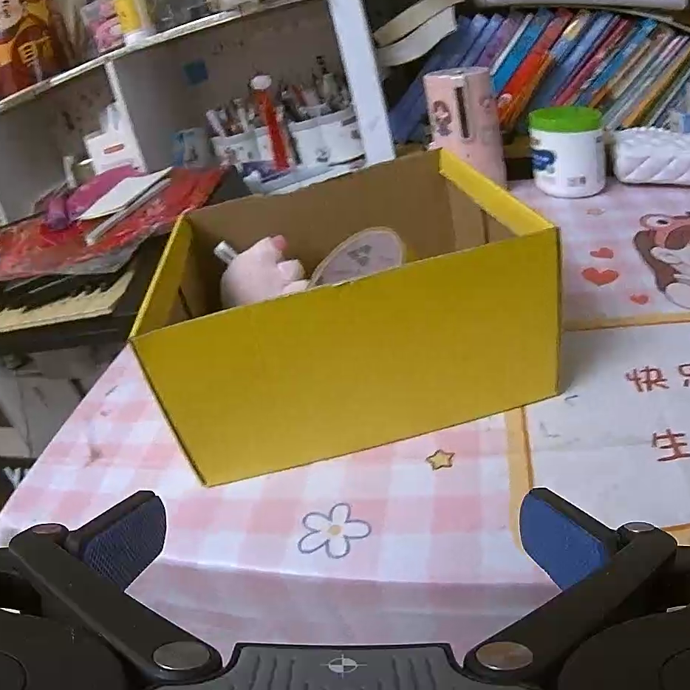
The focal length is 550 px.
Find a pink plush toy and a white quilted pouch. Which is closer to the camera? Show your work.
Pink plush toy: at (259, 273), depth ≈ 42.5 cm
White quilted pouch: at (648, 156), depth ≈ 56.8 cm
Comparison: 42.5 < 56.8
Closer to the camera: pink plush toy
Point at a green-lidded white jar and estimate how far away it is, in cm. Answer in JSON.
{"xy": [566, 136], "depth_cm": 55.9}
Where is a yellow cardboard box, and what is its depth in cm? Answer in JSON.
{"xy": [452, 336], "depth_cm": 30.1}
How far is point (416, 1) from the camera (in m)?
0.676
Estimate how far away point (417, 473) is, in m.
0.315
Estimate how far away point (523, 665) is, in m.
0.057
